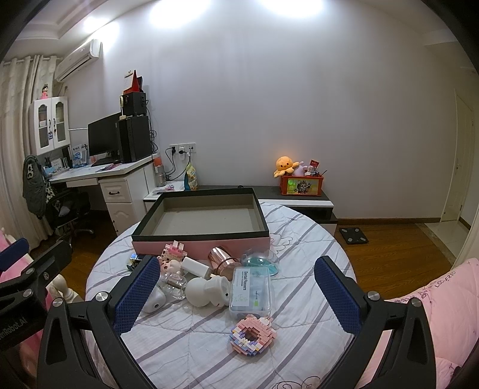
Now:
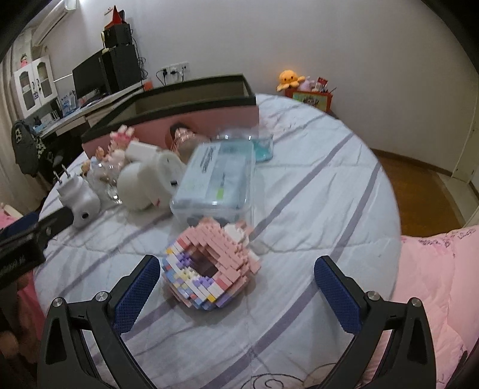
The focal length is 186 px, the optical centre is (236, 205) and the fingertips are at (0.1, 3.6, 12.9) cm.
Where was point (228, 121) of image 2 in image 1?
[250, 246]
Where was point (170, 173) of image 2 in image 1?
[225, 289]
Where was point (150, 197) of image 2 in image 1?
[213, 302]
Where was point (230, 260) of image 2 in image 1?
[264, 333]
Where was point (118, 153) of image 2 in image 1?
[175, 263]
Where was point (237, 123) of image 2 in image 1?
[255, 248]
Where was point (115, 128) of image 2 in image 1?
[166, 240]
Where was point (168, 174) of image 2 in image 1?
[224, 290]
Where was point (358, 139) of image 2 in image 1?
[337, 246]
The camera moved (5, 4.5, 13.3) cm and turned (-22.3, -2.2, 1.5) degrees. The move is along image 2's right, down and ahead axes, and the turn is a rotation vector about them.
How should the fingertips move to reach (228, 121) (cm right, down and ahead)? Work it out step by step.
Match in image 1: (250, 246)
Lens distortion: too large to triangulate
Estimated depth ≈ 21.4 cm
Right of the camera ≈ -1.0 cm
Down from the camera ≈ -10.5 cm
Offset = (right, down, depth) − fingertips = (-1.0, -10.5, 21.4) − (0.1, 3.6, 12.9) = (-1.1, -14.1, 8.5) cm
If I closed now, would that point be between the fingertips? no
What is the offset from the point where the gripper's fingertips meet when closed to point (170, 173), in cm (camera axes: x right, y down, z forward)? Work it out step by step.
Match in image 1: (225, 289)
Lens distortion: small
Corrected for the turn = (225, 289) rotated by (22.3, 2.2, -1.5) degrees = (234, 212)
Parallax in x = 234 − 170 = 64 px
Pixels from centre = 234 − 236 = -2 px
Depth = (focal length × move right − pixels from centre × move ahead) ÷ parallax = (186 × 5 − (-2) × 13.3) ÷ 64 = (930 − (-26.6)) ÷ 64 = 956.6 ÷ 64 = 14.9 cm
Right of the camera ≈ -5.6 cm
Down from the camera ≈ -2.8 cm
Offset = (right, down, depth) − fingertips = (-5.6, -2.8, 14.9) − (0.1, 3.6, 12.9) = (-5.7, -6.4, 2.0) cm
If I closed now, would that point be between the fingertips? no
